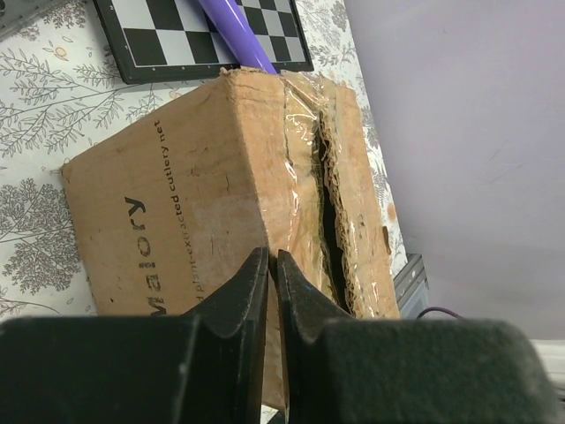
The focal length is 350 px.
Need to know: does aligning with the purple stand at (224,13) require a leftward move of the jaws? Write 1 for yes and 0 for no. 1
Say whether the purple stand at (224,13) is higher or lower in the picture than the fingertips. higher
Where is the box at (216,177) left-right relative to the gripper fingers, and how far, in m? left by 0.025 metres
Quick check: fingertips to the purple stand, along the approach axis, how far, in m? 0.321 metres
